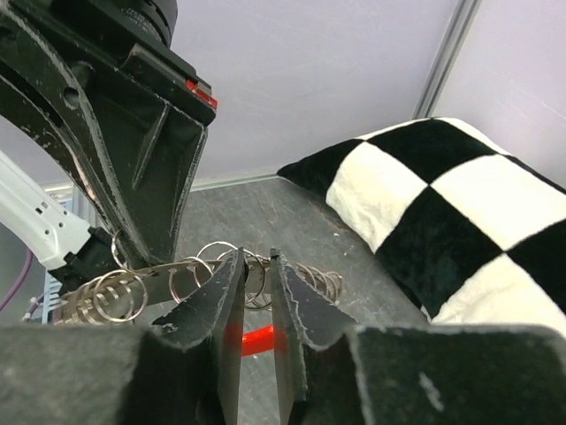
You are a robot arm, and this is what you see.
Operator: Depth-wise, the spot at (125, 60) or the spot at (507, 302): which comes first? Tell me briefly.
Robot: Looks like the spot at (125, 60).
Operator: How much distance separates the camera from the spot at (330, 19)? Tell me briefly.
Robot: About 71.3 cm.
Operator: what depth is the spot at (170, 251) at
Answer in a sentence.
Robot: The spot at (170, 251) sits about 16.2 cm away.
Operator: How far off is the spot at (160, 282) from whoever took this picture? Answer in a sentence.
Robot: The camera is 15.8 cm from the spot at (160, 282).
Operator: Along the viewing direction, how far away is the spot at (431, 274)? Tell me briefly.
Robot: Depth: 58.8 cm.
Operator: Give the depth of the spot at (140, 236) relative to the camera. Tell me briefly.
Robot: Around 15.5 cm.
